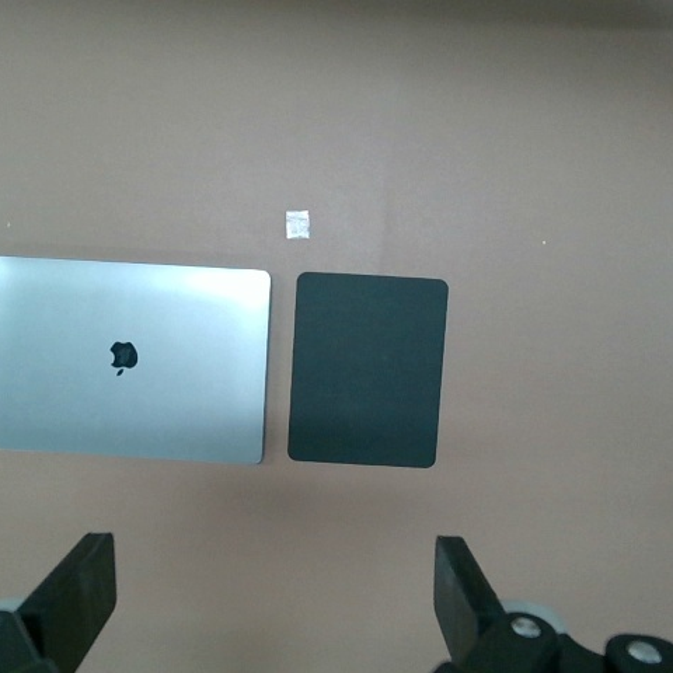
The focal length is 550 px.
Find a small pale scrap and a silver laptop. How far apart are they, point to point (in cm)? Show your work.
Small pale scrap: at (297, 218), depth ≈ 58.2 cm
Silver laptop: at (117, 358), depth ≈ 58.8 cm
Gap across the image ≈ 24.7 cm
Depth gap = 58.8 − 58.2 = 0.6 cm
Distance = √(gap across the image² + depth gap²) = √(24.7² + 0.6²) = 24.7 cm
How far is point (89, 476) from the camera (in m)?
0.605
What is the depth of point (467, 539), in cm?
60.4
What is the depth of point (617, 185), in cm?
57.5
